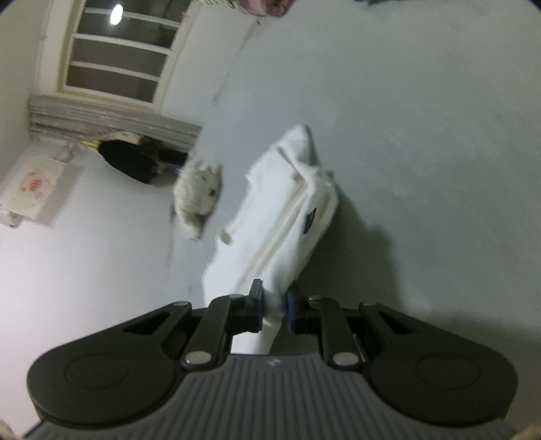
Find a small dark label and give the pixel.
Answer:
[309, 216]

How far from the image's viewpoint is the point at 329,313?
3.43 inches

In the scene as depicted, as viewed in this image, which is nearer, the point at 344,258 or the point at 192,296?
the point at 344,258

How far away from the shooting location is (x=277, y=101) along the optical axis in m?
0.449

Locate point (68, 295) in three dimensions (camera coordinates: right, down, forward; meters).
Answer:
(-1.627, 0.560, 1.462)

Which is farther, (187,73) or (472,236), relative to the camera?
(187,73)

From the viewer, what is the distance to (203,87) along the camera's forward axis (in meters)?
2.209

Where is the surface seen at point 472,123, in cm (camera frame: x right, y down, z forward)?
(13.7, -7.0, 12.1)

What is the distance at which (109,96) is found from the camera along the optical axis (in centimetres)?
205.9

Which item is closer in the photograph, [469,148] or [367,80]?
[469,148]

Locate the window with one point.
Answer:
(118, 64)

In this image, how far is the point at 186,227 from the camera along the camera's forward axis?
2.468 feet

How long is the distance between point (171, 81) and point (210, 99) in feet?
1.497

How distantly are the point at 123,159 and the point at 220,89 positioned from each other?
5.238 feet

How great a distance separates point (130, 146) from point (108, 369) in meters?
2.721

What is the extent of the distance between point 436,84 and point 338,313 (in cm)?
19.4

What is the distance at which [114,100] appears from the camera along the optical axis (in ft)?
6.884

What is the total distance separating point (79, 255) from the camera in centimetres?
169.6

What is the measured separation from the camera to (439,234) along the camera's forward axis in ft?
0.458
